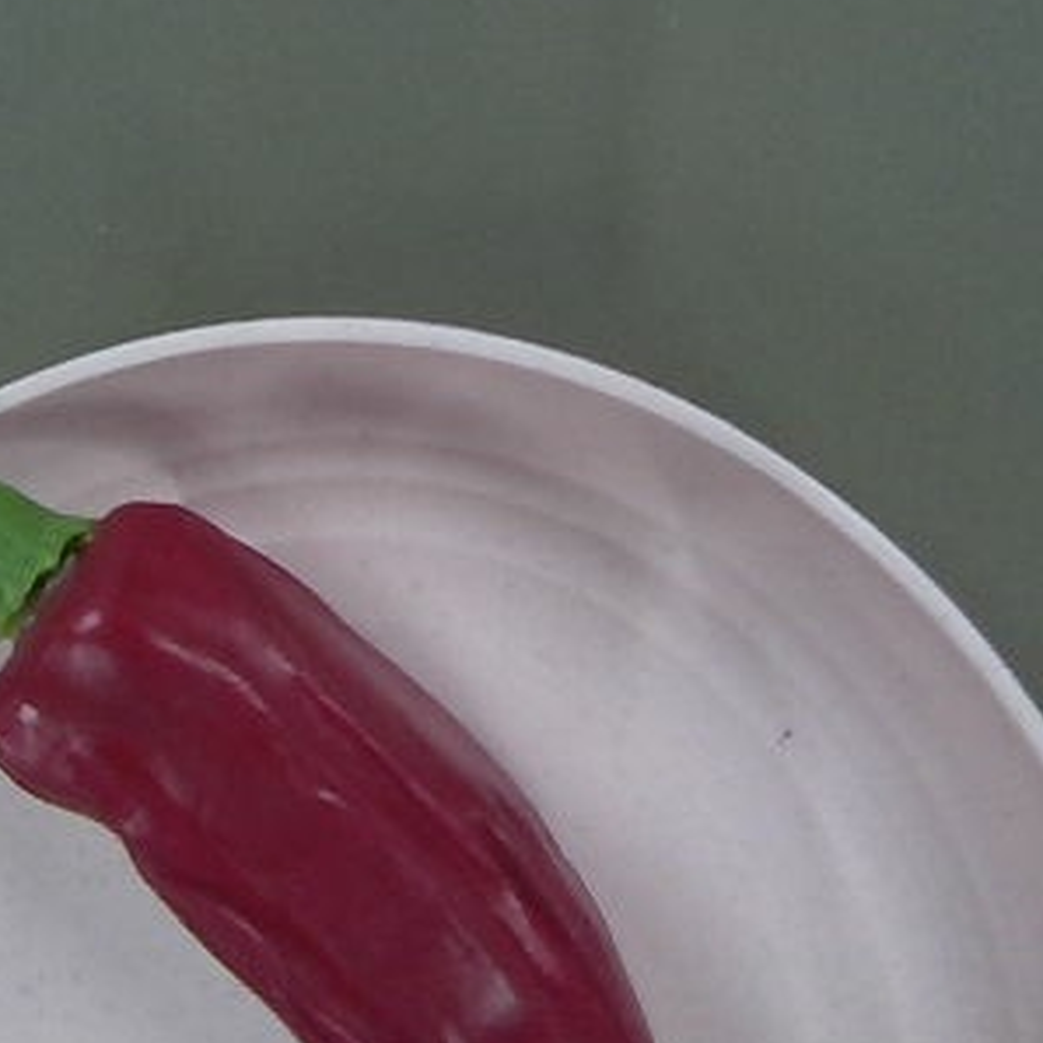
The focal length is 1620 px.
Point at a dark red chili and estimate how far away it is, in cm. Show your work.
Location: (295, 796)
Edge pixels: (114, 828), (320, 599)
Size in the image = sqrt((320 - 114)^2 + (828 - 599)^2) = 308 px
Physical size ≈ 3.6 cm
Depth = focal length * physical size / size in the image = 1620 * 3.6 / 308 = 18.9 cm
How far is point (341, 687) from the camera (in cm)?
18.5
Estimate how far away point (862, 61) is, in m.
0.228
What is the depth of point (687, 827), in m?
0.212
